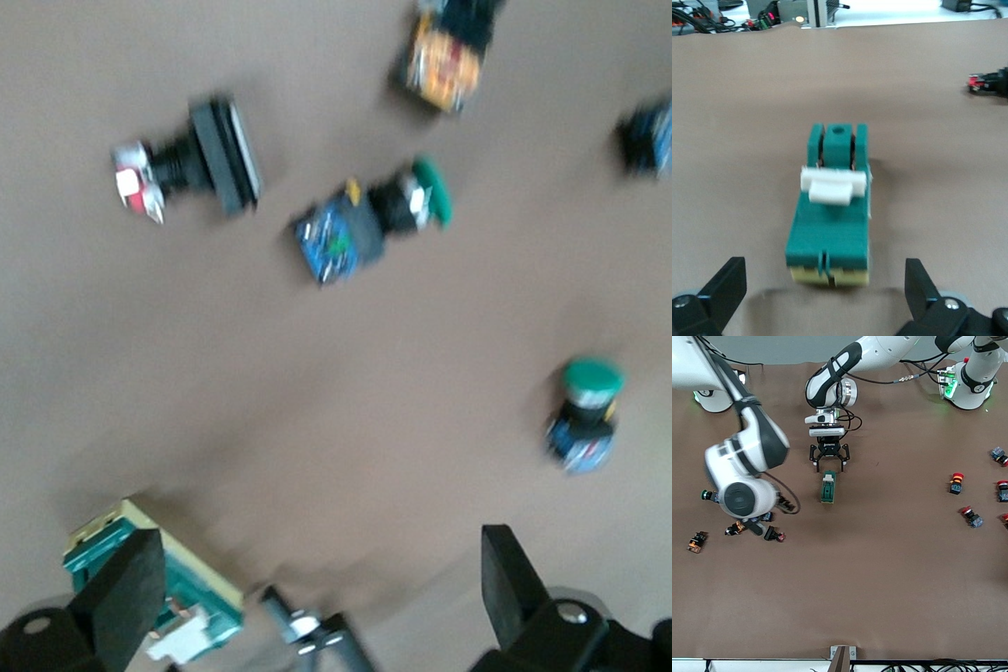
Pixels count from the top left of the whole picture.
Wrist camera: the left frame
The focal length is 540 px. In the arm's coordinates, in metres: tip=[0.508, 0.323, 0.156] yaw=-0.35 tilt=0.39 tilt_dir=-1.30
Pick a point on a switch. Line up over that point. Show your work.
Switch: pixel (186, 634)
Where the gripper would land: (269, 327)
Gap right in the image ≈ -0.072 m
Gap up in the image ≈ -0.183 m
Image right, in the arm's axes = (cos(yaw), sin(yaw)) = (cos(-0.35), sin(-0.35)) = (0.939, -0.343)
Image up, in the arm's axes = (-sin(yaw), cos(yaw)) = (0.343, 0.939)
Move = gap right × image right + gap up × image up = -0.072 × (0.939, -0.343) + (-0.183) × (0.343, 0.939) = (-0.130, -0.147) m
Target = tip + move = (0.508, 0.323) + (-0.130, -0.147) = (0.378, 0.176) m
Length of the move = √((-0.130)² + (-0.147)²) = 0.196 m
Lined up before the move (within 0.02 m)? 0.196 ≥ 0.02, so no
